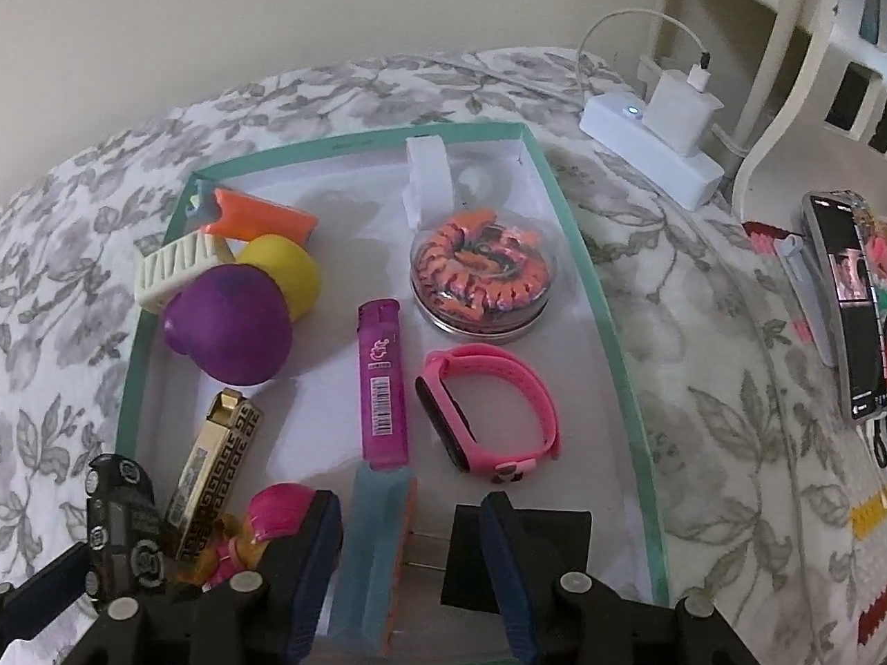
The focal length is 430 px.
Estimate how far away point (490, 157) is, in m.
0.256
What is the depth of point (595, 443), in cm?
17.8
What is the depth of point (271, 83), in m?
0.345
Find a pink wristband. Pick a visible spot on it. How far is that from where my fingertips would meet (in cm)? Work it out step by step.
Where the fingertips would meet: pixel (409, 507), depth ≈ 12.9 cm
Pink wristband: pixel (473, 357), depth ≈ 18.1 cm
Forward = object depth - fingertip depth = 18.1 - 12.9 = 5.2 cm
Right of the fingertips ≈ 2.8 cm
Down from the fingertips ≈ -5.1 cm
Distance = √(forward² + right² + down²) = √(5.2² + 2.8² + (-5.1)²) = 7.8 cm
